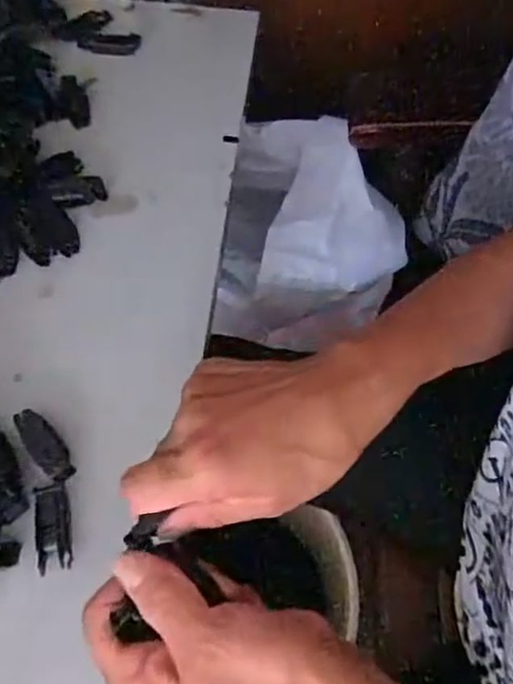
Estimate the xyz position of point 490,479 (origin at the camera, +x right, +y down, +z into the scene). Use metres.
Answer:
(0.146, 0.084, 0.379)

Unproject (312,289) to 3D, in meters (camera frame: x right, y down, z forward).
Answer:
(0.058, -0.052, 0.609)

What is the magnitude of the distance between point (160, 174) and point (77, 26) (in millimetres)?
182

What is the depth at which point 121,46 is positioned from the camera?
0.57 m

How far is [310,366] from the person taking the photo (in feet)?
1.04

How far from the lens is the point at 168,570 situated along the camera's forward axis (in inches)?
11.58

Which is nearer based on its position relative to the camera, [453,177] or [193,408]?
[193,408]

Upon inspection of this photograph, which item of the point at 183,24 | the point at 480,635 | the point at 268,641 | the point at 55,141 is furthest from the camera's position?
the point at 183,24

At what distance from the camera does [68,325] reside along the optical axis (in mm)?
458

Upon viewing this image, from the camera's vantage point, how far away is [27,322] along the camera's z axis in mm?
458

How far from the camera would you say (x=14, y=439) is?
0.41 meters

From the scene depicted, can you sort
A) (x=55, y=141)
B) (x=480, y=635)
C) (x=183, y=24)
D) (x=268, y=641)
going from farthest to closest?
(x=183, y=24) → (x=55, y=141) → (x=480, y=635) → (x=268, y=641)

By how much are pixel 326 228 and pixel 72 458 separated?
308 mm

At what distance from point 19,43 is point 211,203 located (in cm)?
21.8

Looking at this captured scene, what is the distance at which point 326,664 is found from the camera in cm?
27.7

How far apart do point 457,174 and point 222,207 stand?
21.9cm

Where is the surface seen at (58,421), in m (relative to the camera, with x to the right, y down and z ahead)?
(-0.122, 0.049, 0.433)

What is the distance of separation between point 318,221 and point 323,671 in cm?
41.1

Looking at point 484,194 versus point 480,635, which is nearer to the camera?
point 480,635

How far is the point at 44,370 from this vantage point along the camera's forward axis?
0.45m

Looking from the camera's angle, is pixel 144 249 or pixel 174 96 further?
pixel 174 96

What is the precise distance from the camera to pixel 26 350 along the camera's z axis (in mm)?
450

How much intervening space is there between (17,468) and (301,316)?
0.33 meters
